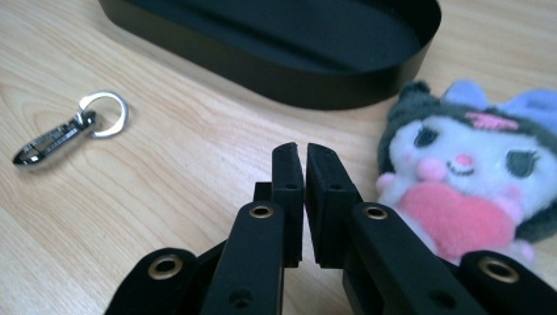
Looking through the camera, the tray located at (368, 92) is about 0.17 m away.
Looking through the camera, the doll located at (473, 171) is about 0.11 m away.
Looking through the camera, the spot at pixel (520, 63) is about 0.21 m away.
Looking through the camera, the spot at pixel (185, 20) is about 0.24 m away.
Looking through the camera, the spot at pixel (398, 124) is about 0.13 m away.
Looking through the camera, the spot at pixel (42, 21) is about 0.24 m away.
